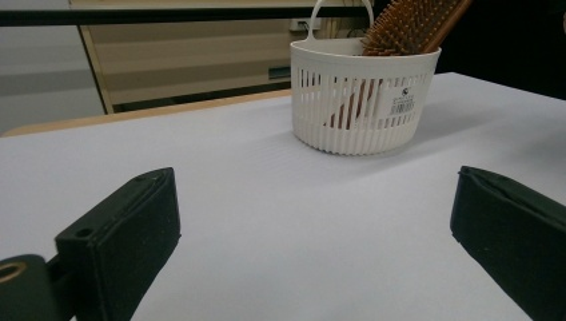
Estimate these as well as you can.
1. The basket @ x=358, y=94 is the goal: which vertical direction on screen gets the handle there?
down
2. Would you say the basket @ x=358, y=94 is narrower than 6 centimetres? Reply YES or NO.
NO
